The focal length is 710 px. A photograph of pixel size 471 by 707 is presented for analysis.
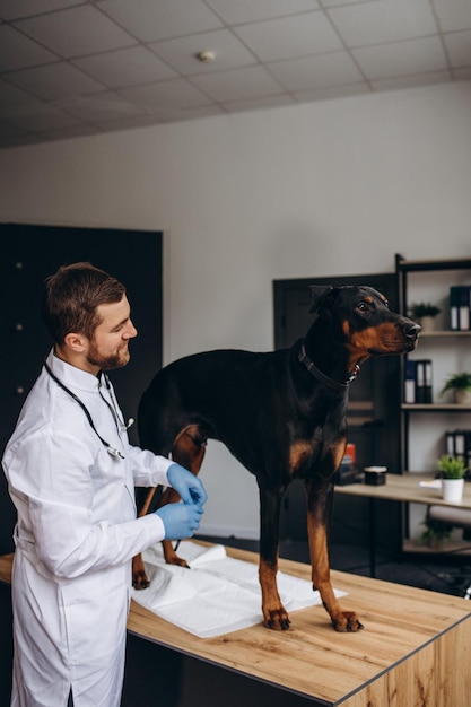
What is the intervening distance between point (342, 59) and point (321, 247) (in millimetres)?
1323

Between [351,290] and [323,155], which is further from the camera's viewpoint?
[323,155]

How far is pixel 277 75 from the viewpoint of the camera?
15.9ft

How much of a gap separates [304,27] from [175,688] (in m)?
3.66

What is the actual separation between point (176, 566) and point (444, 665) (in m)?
0.92

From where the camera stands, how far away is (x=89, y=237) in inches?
197

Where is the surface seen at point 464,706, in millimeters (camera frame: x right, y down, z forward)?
(627, 965, 1948)

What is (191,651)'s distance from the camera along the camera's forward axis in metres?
1.72

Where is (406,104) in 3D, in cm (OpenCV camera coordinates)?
(122, -178, 510)

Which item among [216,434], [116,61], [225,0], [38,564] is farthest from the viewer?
[116,61]

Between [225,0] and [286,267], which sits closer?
[225,0]

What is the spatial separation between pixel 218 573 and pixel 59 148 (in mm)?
4719

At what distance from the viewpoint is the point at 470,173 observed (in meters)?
4.91

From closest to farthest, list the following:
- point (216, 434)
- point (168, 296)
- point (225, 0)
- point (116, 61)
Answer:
point (216, 434), point (225, 0), point (116, 61), point (168, 296)

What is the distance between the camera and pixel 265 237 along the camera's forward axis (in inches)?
216

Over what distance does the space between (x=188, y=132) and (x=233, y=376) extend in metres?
4.15

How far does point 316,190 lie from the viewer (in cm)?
536

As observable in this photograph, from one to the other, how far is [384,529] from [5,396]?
110 inches

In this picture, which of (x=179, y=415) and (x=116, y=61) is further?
(x=116, y=61)

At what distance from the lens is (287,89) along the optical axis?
16.8 ft

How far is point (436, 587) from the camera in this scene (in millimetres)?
4129

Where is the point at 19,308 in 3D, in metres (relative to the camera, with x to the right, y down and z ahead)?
(-1.42, -0.29, 4.68)

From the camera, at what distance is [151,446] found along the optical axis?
86.7 inches
